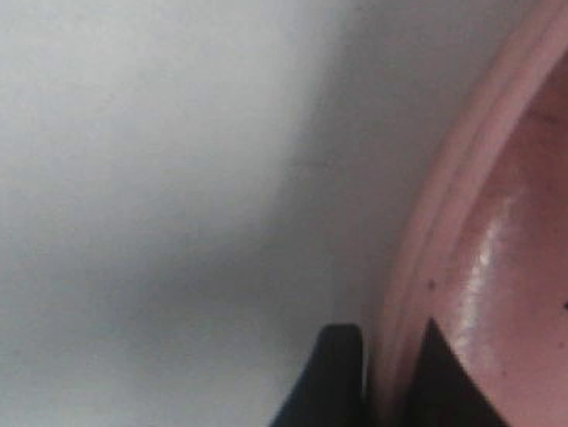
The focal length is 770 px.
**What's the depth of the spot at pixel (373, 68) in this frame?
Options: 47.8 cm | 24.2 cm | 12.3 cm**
12.3 cm

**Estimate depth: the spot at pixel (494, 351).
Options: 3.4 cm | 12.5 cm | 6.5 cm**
12.5 cm

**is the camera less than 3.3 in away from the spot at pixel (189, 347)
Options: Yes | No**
No

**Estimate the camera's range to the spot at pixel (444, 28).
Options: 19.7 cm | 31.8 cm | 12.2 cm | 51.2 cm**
12.2 cm

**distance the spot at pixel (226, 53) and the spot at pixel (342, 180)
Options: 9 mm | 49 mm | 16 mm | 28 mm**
28 mm

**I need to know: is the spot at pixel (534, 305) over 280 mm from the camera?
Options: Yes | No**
No

